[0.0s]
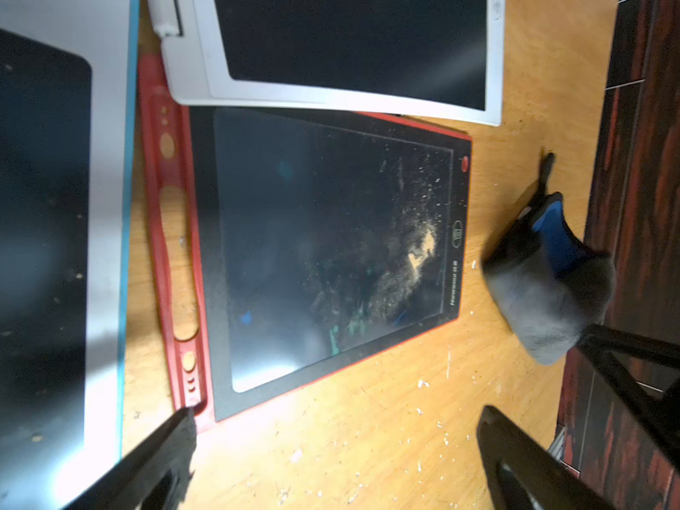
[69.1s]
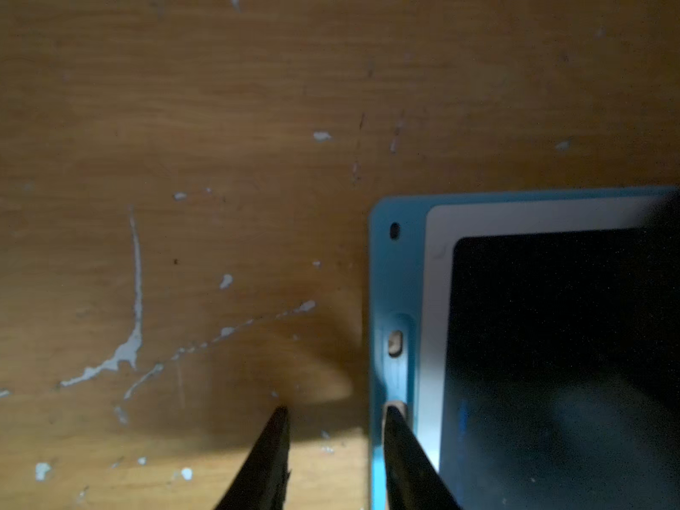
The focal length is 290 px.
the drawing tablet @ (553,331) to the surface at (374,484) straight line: 75 mm
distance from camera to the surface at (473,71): 79 mm
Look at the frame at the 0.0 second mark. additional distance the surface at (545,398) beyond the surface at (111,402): 398 mm
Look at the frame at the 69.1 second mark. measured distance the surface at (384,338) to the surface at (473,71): 75 mm
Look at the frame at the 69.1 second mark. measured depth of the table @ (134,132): 72 mm
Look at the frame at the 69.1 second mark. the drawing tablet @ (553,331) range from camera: 96 mm
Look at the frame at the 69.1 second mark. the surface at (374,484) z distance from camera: 62 mm
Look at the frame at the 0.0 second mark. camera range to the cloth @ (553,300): 275 mm
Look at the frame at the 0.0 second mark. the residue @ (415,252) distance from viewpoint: 211 mm
